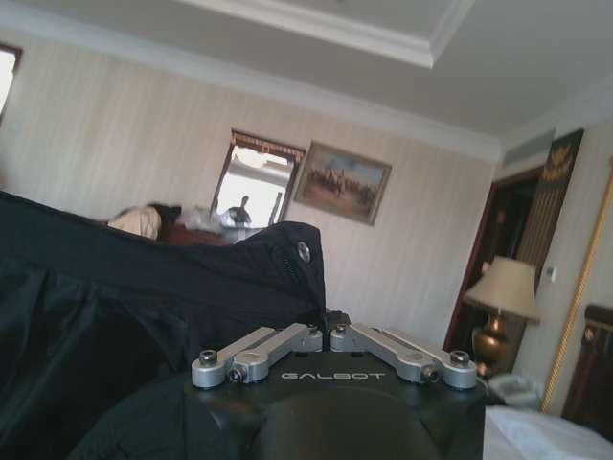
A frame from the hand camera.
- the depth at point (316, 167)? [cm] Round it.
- 368 cm
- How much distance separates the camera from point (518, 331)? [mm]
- 2395 mm
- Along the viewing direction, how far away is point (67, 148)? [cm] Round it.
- 383 cm
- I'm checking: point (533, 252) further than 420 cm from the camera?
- No
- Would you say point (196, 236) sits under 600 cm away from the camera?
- Yes
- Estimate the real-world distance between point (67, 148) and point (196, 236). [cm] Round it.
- 186 cm
